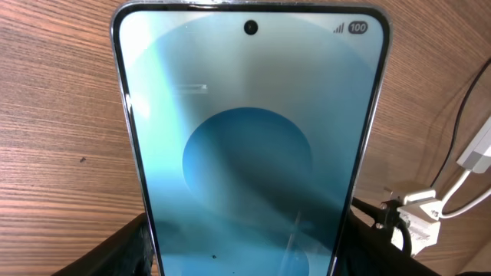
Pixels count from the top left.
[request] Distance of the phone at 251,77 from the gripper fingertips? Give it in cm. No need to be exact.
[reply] around 6 cm
